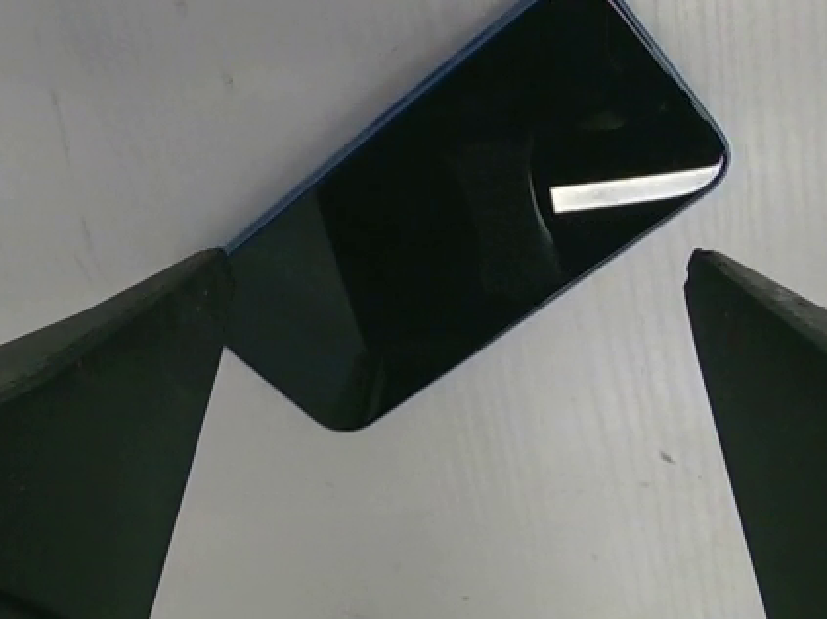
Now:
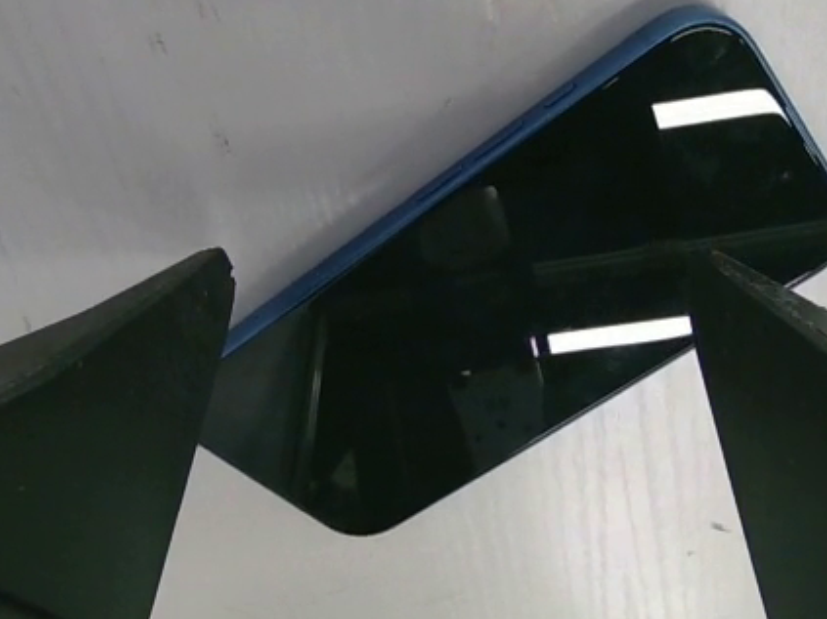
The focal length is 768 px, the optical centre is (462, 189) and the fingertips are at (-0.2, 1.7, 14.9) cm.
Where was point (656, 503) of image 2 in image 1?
[605, 426]
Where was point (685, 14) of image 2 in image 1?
out of view
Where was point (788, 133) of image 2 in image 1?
[660, 72]
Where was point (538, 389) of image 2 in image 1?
[481, 295]
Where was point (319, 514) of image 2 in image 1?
[309, 406]
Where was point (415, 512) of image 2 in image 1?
[387, 410]
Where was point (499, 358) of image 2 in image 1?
[447, 264]
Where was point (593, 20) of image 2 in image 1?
out of view
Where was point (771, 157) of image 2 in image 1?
[648, 92]
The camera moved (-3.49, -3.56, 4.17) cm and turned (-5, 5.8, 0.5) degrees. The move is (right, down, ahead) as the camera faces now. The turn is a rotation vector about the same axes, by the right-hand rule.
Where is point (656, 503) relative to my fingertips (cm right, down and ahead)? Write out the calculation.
Same point in image 1: (605, 426)
Lens distortion: small
Without the rotation = (605, 426) rotated by (5, -5.8, -0.5) degrees = (525, 351)
Disparity in y = 351 - 503 = -152 px
Pixels from centre = 351 - 189 = 162 px
Depth = (focal length × move down - pixels from centre × move ahead) / disparity = (768 × (-3.56) - 162 × 4.17) / (-152) = (-2734.08 - 675.54) / (-152) = -3409.62 / (-152) = 22.4 cm
Right of the camera = (x - centre x) × depth / focal length = (656 - 462) × 22.4 / 768 = 5.7 cm
Down from the camera = (y - centre y) × depth / focal length = (503 - 189) × 22.4 / 768 = 9.2 cm
From the fingertips = (right, down, depth) - fingertips = (5.7, 9.2, 22.4) - (-0.2, 1.7, 14.9) = (5.9, 7.5, 7.5) cm
Between the fingers? no
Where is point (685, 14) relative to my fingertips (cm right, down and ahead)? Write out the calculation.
Same point in image 1: out of view, so can't triangulate
Depth ≈ 14.3 cm
Right of the camera = (x - centre x) × depth / focal length = (685 - 462) × 14.3 / 768 = 4.2 cm
Down from the camera = (y - centre y) × depth / focal length = (14 - 189) × 14.3 / 768 = -3.3 cm
From the fingertips = (right, down, depth) - fingertips = (4.2, -3.3, 14.3) - (-0.2, 1.7, 14.9) = (4.4, -5.0, -0.6) cm
Between the fingers? no
